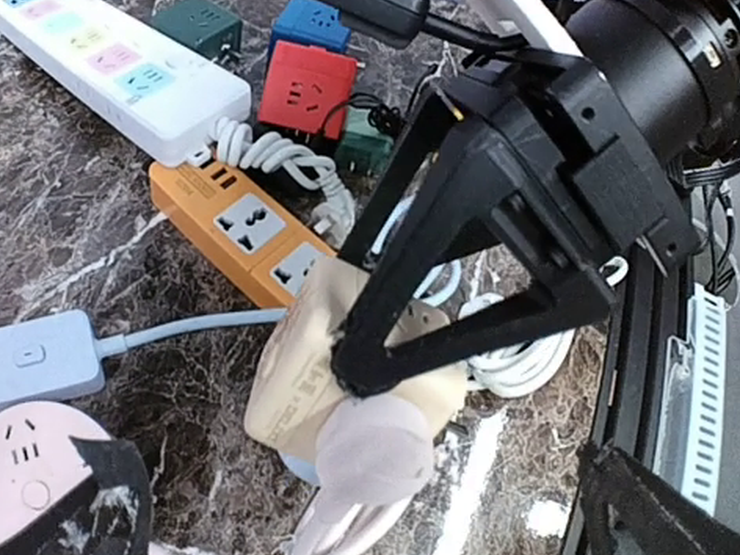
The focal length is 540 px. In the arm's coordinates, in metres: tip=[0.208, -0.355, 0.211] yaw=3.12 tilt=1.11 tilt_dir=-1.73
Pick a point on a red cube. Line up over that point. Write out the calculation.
Red cube: at (308, 83)
Where the gripper would land: (307, 523)
Error right in the picture ≈ -0.007 m
Error up in the picture ≈ 0.277 m
Picture right, in the arm's axes = (cos(yaw), sin(yaw)) = (cos(3.12), sin(3.12)) = (-1.000, 0.022)
Picture up, in the arm's axes = (-sin(yaw), cos(yaw)) = (-0.022, -1.000)
Move = error right × picture right + error up × picture up = -0.007 × (-1.000, 0.022) + 0.277 × (-0.022, -1.000) = (0.001, -0.277) m
Goal = tip + move = (0.208, -0.355) + (0.001, -0.277) = (0.209, -0.632) m
Length of the move = √(0.001² + (-0.277)²) = 0.277 m
Lined up to begin with (within 0.02 m)? 0.277 ≥ 0.02, so no
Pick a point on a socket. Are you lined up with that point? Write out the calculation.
Socket: at (210, 203)
Where the gripper would land: (307, 523)
Error right in the picture ≈ -0.058 m
Error up in the picture ≈ 0.191 m
Picture right, in the arm's axes = (cos(yaw), sin(yaw)) = (cos(3.12), sin(3.12)) = (-1.000, 0.022)
Picture up, in the arm's axes = (-sin(yaw), cos(yaw)) = (-0.022, -1.000)
Move = error right × picture right + error up × picture up = -0.058 × (-1.000, 0.022) + 0.191 × (-0.022, -1.000) = (0.054, -0.192) m
Goal = tip + move = (0.208, -0.355) + (0.054, -0.192) = (0.262, -0.547) m
Length of the move = √(0.054² + (-0.192)²) = 0.199 m
Lined up (within 0.02 m)? 0.199 ≥ 0.02, so no
